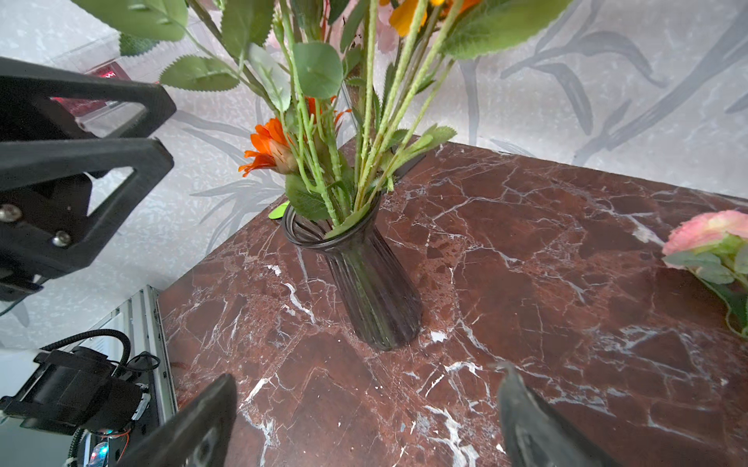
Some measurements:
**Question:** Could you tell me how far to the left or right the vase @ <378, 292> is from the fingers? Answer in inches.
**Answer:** right by 0.4 inches

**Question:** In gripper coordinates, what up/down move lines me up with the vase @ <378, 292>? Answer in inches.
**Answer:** down by 3.5 inches

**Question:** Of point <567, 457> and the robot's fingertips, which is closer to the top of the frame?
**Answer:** the robot's fingertips

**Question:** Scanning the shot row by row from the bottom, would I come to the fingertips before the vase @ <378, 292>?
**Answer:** yes

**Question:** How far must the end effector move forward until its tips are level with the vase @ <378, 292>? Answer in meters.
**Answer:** 0.164 meters

